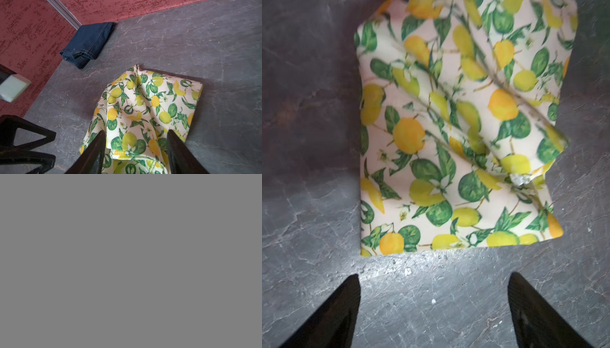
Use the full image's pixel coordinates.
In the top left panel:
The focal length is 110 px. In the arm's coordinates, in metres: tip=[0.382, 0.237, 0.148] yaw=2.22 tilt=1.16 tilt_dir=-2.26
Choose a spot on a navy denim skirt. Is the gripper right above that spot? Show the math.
Navy denim skirt: at (89, 42)
Spot straight below the gripper: (169, 148)
Error right in the picture ≈ -0.237 m
Error up in the picture ≈ 0.342 m
Picture right, in the arm's axes = (cos(yaw), sin(yaw)) = (cos(2.22), sin(2.22)) = (-0.605, 0.797)
Picture up, in the arm's axes = (-sin(yaw), cos(yaw)) = (-0.797, -0.605)
Move = error right × picture right + error up × picture up = -0.237 × (-0.605, 0.797) + 0.342 × (-0.797, -0.605) = (-0.129, -0.396) m
Target = tip + move = (0.382, 0.237) + (-0.129, -0.396) = (0.253, -0.159) m
Distance to move = √((-0.129)² + (-0.396)²) = 0.416 m
Lined up (within 0.02 m)? 0.416 ≥ 0.02, so no
